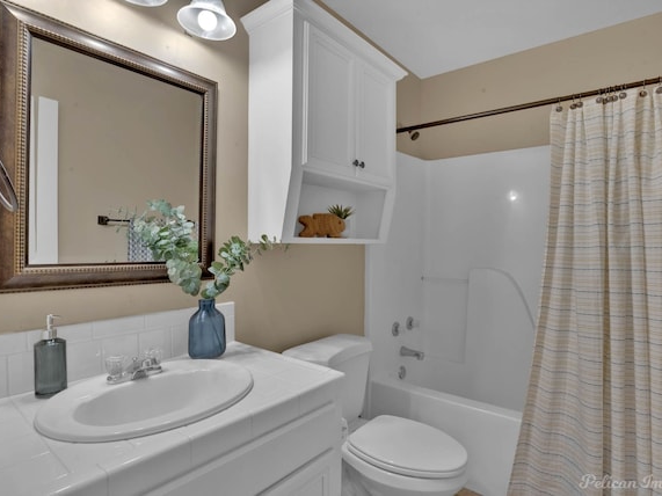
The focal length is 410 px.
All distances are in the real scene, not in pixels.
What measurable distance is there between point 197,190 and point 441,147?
198 cm

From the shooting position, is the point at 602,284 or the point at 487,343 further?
the point at 487,343

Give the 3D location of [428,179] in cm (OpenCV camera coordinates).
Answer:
(69, -49, 288)

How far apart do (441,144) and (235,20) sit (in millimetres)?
1739

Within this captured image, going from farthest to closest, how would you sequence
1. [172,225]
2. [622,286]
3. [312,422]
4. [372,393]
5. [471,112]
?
[471,112] > [372,393] > [622,286] > [172,225] > [312,422]

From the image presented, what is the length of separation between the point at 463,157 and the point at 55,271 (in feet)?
7.88

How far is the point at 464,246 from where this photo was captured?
2734mm

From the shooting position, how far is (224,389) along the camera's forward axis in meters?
1.17

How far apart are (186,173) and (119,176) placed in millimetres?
234

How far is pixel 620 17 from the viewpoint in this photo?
88.3 inches

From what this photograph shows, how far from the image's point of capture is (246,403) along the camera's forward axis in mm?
1044

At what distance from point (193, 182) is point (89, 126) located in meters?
0.37

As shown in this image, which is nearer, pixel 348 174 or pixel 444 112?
pixel 348 174

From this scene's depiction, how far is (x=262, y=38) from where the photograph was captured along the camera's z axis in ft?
5.38

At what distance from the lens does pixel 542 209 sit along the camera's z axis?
7.98 feet

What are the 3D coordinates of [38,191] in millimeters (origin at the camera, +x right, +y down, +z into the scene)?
(-835, -161, 1179)

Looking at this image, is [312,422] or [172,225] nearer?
[312,422]

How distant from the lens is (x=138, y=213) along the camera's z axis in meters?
1.39

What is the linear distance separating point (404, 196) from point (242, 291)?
1.37 metres

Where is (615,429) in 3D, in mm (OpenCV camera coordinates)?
(1170, 747, 1657)

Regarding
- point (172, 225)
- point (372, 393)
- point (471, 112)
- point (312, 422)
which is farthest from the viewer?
point (471, 112)

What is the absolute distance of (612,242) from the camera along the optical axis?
170 centimetres

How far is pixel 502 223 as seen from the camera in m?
2.58
